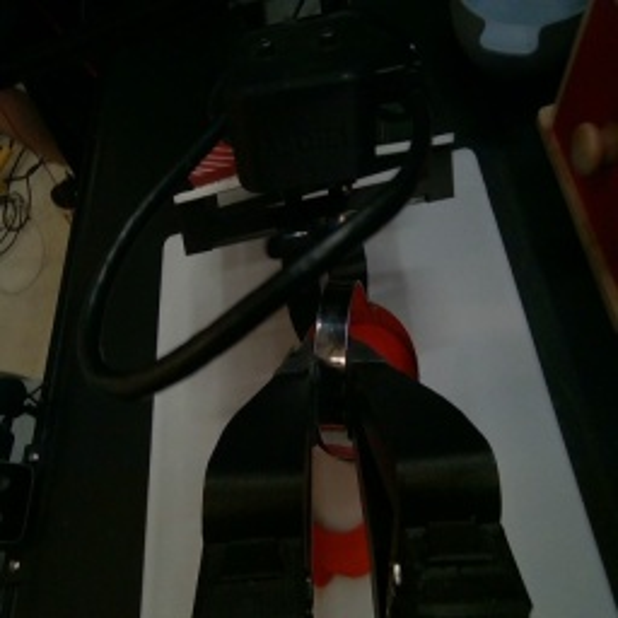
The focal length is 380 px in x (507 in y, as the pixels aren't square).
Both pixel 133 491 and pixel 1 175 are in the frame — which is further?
pixel 1 175

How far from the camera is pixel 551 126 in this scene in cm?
27.4

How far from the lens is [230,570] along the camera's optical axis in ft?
0.223

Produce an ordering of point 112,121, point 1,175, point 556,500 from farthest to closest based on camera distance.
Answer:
point 1,175
point 112,121
point 556,500

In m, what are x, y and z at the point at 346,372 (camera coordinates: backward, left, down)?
(-0.116, -0.011, 0.015)

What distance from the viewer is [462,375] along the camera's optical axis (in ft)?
0.791

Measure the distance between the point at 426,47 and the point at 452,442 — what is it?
354mm

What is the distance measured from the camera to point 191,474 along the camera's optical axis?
256mm

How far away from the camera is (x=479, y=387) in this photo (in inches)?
9.30

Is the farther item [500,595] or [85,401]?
[85,401]

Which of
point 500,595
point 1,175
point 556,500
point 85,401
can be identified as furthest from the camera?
point 1,175

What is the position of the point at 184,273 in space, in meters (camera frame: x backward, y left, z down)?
(-0.317, 0.106, -0.021)

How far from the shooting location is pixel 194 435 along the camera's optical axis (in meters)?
0.265

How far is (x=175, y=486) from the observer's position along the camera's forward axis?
0.839 ft

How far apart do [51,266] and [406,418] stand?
159.5 centimetres

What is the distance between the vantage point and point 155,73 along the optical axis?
42.7cm

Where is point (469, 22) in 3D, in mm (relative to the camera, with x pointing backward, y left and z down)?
(-298, -126, -169)

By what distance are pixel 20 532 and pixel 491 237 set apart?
36.5 centimetres

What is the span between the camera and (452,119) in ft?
1.037

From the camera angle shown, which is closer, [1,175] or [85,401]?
[85,401]

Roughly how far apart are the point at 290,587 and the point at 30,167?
78.60 inches

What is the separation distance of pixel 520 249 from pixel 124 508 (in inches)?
12.04
